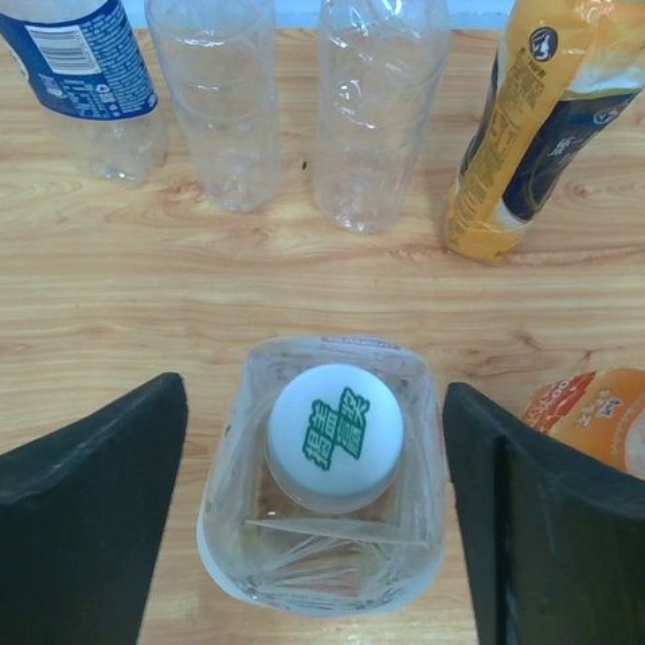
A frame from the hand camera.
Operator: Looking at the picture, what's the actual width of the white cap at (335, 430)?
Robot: 2.9 centimeters
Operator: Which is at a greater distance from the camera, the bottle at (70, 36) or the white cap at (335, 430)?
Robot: The bottle
